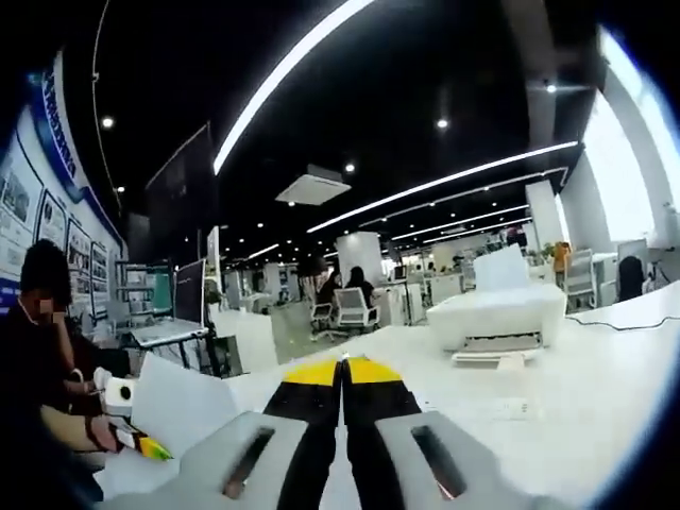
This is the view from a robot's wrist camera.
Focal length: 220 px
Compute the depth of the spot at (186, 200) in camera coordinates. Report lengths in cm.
67.0 centimetres
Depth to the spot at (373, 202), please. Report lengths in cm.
471.2 centimetres
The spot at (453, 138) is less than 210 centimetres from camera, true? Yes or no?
no
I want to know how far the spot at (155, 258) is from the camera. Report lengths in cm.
121.4 centimetres
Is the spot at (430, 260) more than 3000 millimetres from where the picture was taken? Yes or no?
yes
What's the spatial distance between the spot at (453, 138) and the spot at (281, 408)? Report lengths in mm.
3695 millimetres
